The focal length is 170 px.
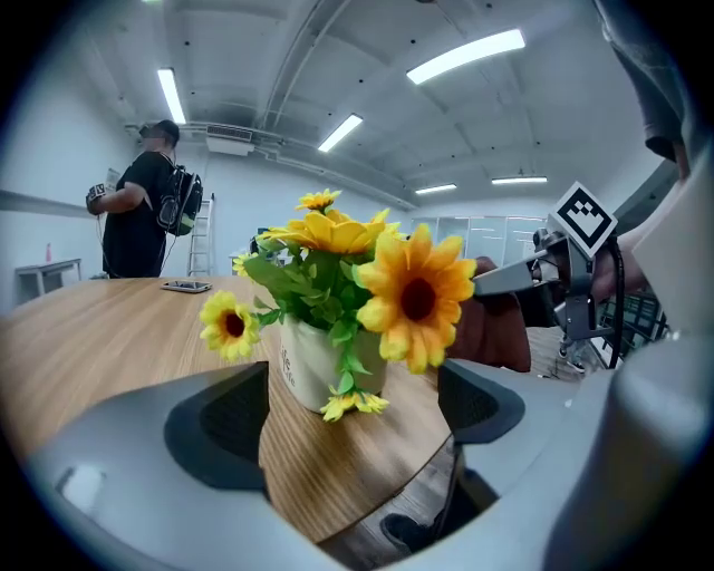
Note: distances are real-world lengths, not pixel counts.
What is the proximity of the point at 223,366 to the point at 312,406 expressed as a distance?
12.8 cm

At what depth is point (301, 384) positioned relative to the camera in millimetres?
136

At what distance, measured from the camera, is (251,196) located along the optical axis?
322.5 cm

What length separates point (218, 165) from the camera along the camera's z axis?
2614 millimetres

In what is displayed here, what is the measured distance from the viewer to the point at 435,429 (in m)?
0.11

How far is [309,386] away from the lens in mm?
133

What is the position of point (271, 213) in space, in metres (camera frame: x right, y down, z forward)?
(-2.013, -1.582, 3.568)

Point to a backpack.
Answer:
(182, 202)

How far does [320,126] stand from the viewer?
2907mm

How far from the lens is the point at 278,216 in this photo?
12.051ft

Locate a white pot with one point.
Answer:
(315,360)

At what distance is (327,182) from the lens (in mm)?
4179

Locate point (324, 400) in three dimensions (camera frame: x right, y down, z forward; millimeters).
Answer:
(-30, 109, 131)
